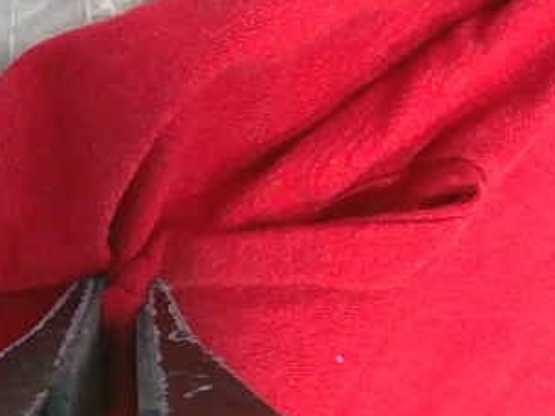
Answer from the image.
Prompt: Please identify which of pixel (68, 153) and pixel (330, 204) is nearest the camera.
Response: Pixel (68, 153).

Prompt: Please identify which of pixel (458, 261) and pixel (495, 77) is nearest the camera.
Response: Pixel (495, 77).

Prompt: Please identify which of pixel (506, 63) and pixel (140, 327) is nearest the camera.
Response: Pixel (140, 327).

